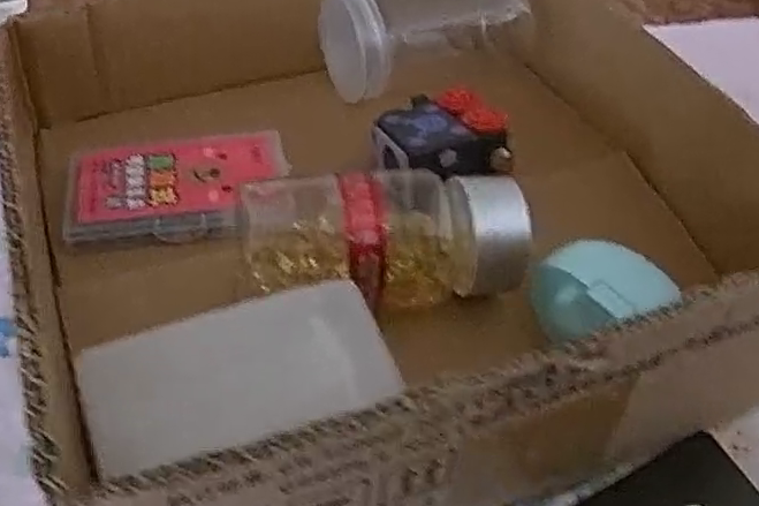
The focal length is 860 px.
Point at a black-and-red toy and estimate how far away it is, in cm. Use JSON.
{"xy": [447, 128], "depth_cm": 31.0}
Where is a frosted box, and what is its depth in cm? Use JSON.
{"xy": [240, 382], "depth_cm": 22.4}
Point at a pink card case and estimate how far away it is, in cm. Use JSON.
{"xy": [176, 186], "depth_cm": 32.1}
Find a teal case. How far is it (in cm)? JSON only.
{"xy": [602, 289], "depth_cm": 26.8}
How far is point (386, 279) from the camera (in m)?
0.261
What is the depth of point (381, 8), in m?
0.353
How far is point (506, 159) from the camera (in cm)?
31.1
